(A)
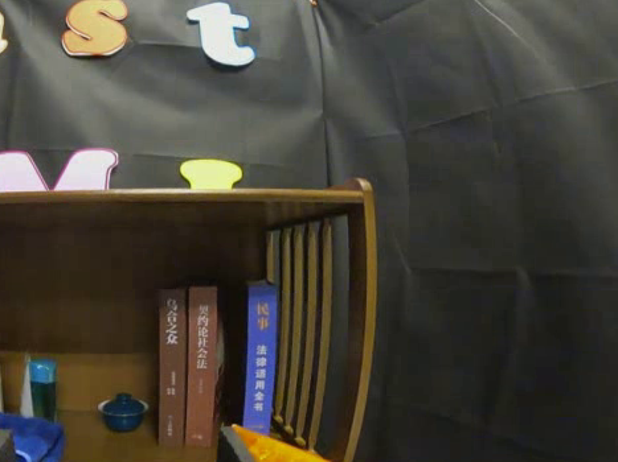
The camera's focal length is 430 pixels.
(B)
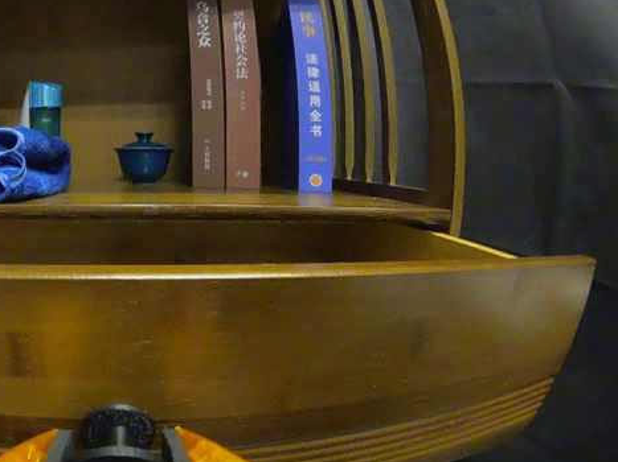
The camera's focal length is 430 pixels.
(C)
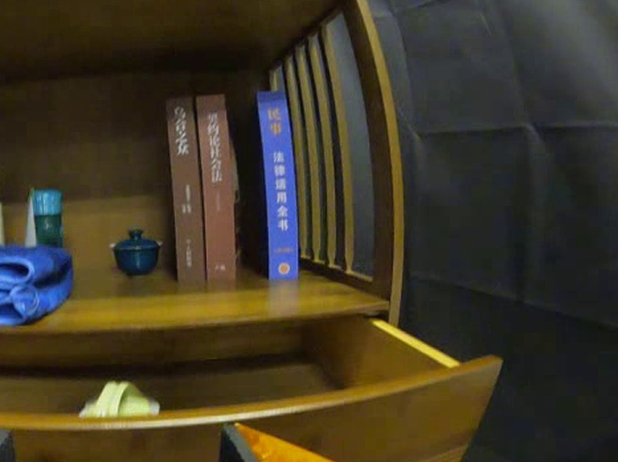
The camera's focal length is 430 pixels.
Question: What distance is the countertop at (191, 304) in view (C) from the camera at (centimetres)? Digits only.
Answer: 41.7

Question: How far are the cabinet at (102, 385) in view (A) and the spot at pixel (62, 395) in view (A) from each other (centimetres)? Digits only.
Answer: 7.4

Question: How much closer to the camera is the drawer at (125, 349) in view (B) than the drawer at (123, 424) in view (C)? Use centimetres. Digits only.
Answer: 4.2

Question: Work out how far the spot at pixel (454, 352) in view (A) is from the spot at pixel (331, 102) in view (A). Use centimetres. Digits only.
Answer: 89.8

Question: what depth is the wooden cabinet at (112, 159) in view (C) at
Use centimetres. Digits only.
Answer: 63.1

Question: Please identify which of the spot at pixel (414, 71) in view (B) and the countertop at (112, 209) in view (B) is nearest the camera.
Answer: countertop at (112, 209) in view (B)

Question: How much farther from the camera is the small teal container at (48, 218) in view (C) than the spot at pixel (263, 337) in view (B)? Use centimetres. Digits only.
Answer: 33.8

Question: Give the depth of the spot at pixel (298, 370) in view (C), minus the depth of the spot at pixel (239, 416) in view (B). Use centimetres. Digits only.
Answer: 36.8

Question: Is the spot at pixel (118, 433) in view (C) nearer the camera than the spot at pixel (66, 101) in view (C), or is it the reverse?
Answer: spot at pixel (118, 433) in view (C)

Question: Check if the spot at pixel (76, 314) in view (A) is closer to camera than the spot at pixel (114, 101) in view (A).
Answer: yep

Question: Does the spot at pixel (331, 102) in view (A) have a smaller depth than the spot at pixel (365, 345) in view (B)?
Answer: nope

